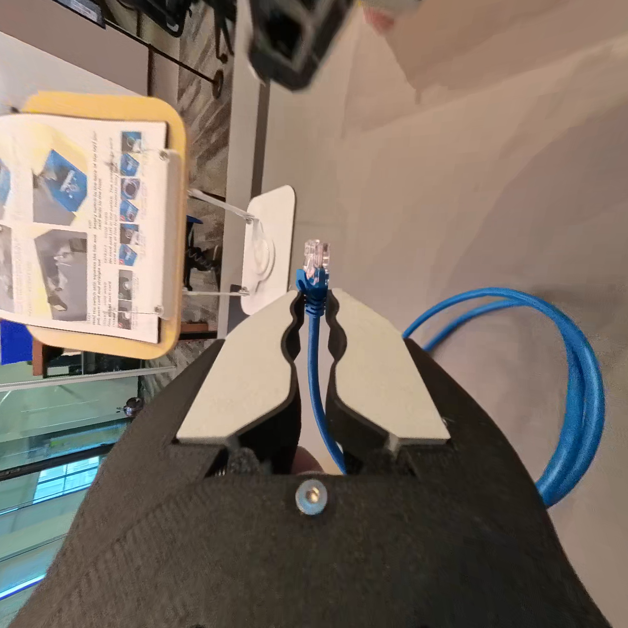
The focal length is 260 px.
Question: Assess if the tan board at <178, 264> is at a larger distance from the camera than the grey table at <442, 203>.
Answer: yes

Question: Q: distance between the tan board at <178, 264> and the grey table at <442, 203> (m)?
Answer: 0.320 m

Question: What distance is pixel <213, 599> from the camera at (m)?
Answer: 0.038 m

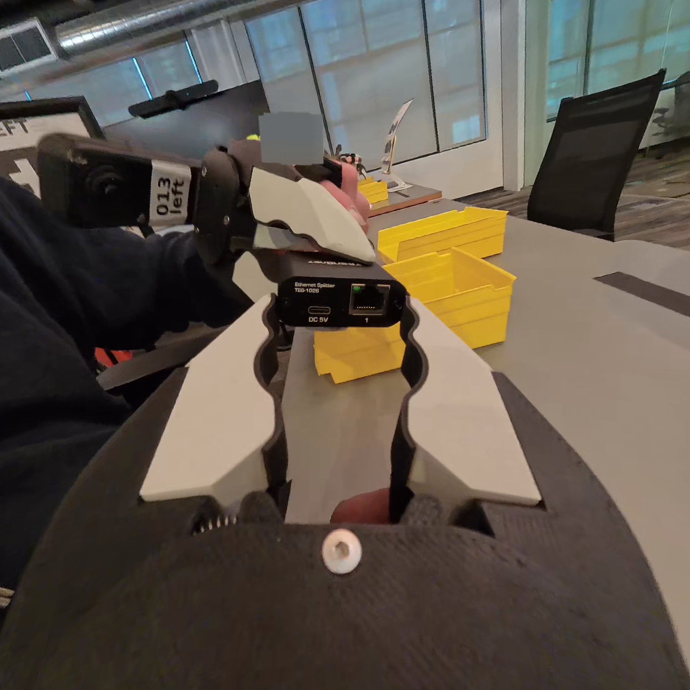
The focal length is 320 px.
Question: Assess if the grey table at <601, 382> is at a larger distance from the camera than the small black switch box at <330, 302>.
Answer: yes

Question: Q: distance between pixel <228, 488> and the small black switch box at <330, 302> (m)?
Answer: 0.080 m

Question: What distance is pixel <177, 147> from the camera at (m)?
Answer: 3.186 m

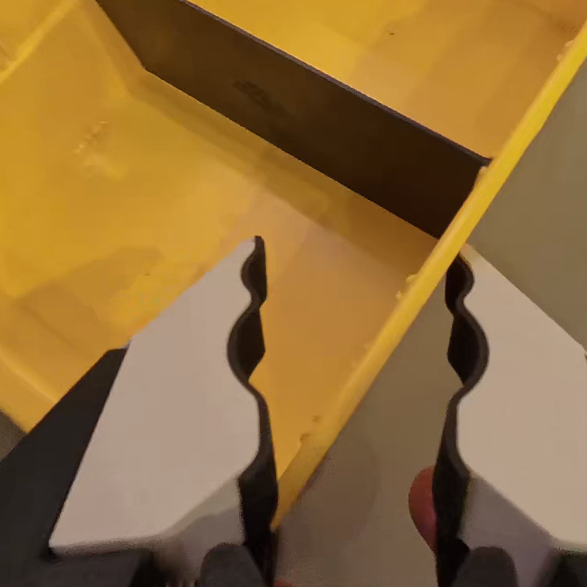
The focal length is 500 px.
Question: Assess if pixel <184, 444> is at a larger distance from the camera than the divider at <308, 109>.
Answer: no

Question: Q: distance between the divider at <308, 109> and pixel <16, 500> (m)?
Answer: 0.157 m

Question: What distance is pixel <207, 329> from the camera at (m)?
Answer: 0.100 m

